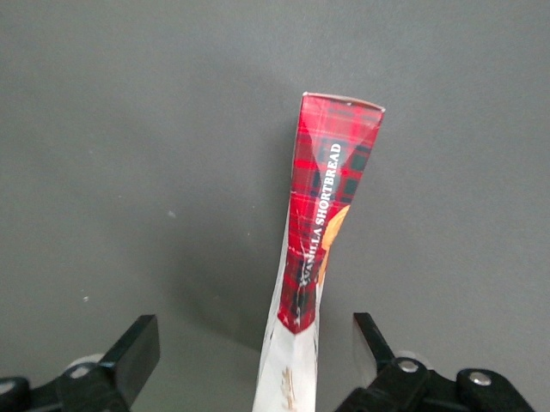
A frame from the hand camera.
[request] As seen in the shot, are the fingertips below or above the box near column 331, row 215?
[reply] below
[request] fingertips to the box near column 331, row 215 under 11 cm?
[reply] yes
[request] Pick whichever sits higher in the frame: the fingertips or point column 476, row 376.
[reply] the fingertips
